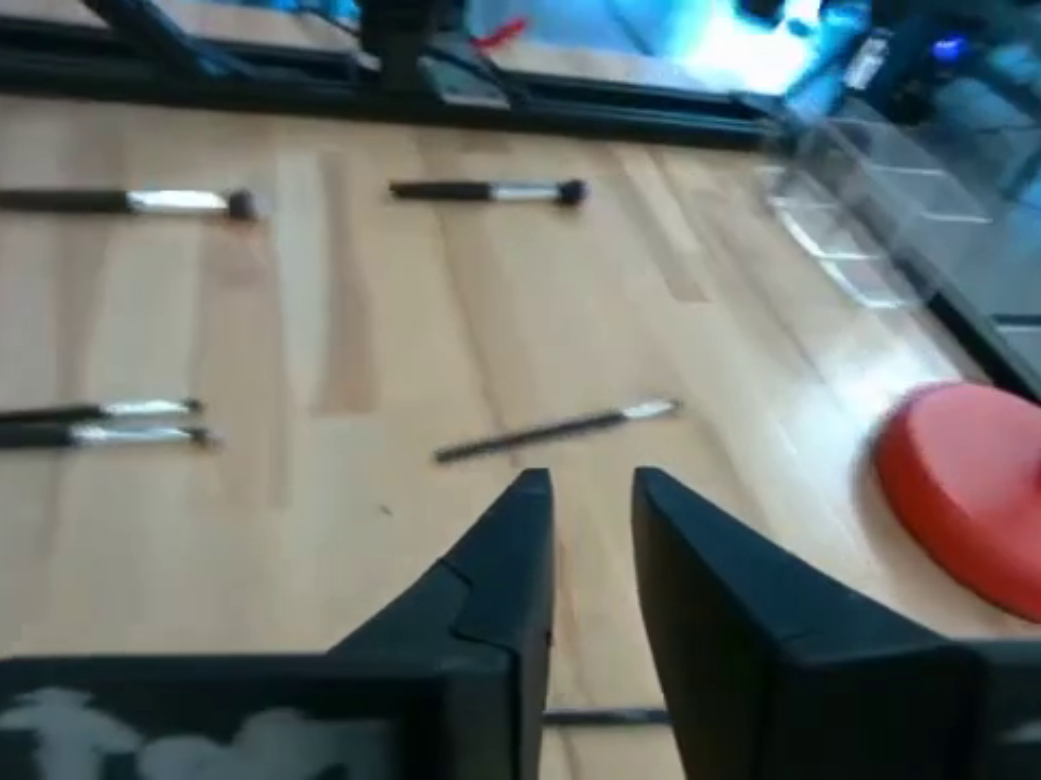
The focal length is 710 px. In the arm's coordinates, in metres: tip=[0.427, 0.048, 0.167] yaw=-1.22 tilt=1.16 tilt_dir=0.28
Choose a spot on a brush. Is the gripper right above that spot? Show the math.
Brush: at (558, 430)
Going straight down, the gripper lands: below the image
Gap right in the image ≈ 0.028 m
Gap up in the image ≈ 0.171 m
Image right, in the arm's axes = (cos(yaw), sin(yaw)) = (cos(-1.22), sin(-1.22)) = (0.344, -0.939)
Image up, in the arm's axes = (-sin(yaw), cos(yaw)) = (0.939, 0.344)
Move = gap right * image right + gap up * image up = 0.028 * (0.344, -0.939) + 0.171 * (0.939, 0.344) = (0.170, 0.033) m
New position = tip + move = (0.427, 0.048) + (0.170, 0.033) = (0.597, 0.081) m
Length of the move = sqrt(0.170^2 + 0.033^2) = 0.173 m
Lined up (within 0.02 m)? 0.173 >= 0.02, so no
